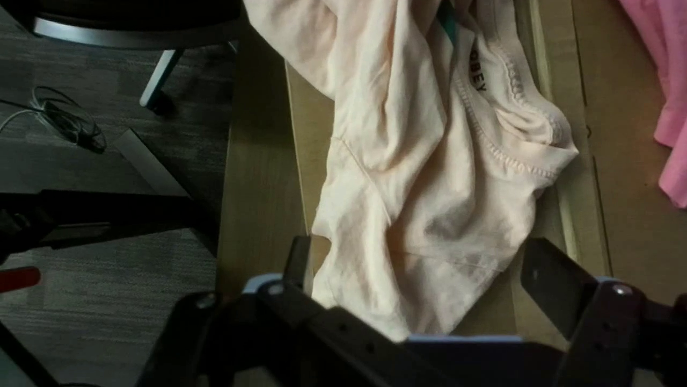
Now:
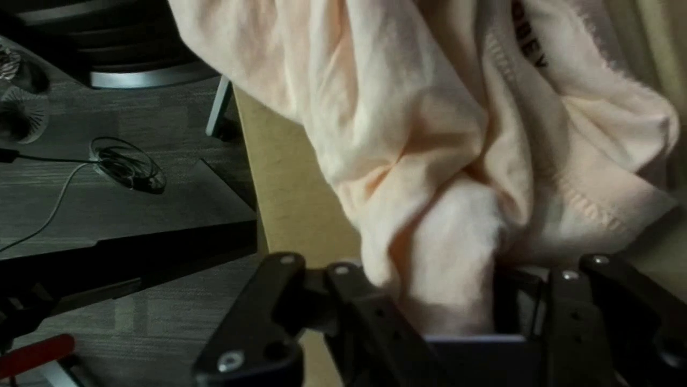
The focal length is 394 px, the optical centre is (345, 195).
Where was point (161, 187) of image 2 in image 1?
[101, 148]
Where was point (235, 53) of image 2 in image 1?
[296, 43]
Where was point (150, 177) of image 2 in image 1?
[93, 136]
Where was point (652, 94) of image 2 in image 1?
[536, 112]
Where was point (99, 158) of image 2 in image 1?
[44, 107]
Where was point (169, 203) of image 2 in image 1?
[85, 170]
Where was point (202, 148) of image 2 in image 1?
[131, 118]
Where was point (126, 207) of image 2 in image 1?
[32, 169]
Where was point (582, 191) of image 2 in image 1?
[501, 159]
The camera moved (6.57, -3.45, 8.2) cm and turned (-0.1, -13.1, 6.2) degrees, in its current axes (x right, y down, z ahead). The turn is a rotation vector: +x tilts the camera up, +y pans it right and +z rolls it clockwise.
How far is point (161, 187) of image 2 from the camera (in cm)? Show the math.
In image 1: (101, 148)
Lens distortion: small
With the camera's turn undone = (101, 148) rotated by (0.1, 13.1, -6.2) degrees = (209, 172)
Shift in x = 209 − 161 = 48 px
Pixels from centre = 209 − 345 = -136 px
Depth = (focal length × move right − pixels from centre × move ahead) ÷ shift = (394 × 6.57 − (-136) × 8.2) ÷ 48 = (2588.58 − (-1115.2)) ÷ 48 = 3703.78 ÷ 48 = 77.2 cm
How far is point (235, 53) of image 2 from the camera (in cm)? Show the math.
In image 1: (296, 43)
Lens distortion: small
With the camera's turn undone = (296, 43) rotated by (0.1, 13.1, -6.2) degrees = (370, 45)
Shift in x = 370 − 235 = 135 px
Pixels from centre = 370 − 345 = 25 px
Depth = (focal length × move right − pixels from centre × move ahead) ÷ shift = (394 × 6.57 − 25 × 8.2) ÷ 135 = (2588.58 − 205) ÷ 135 = 2383.58 ÷ 135 = 17.7 cm
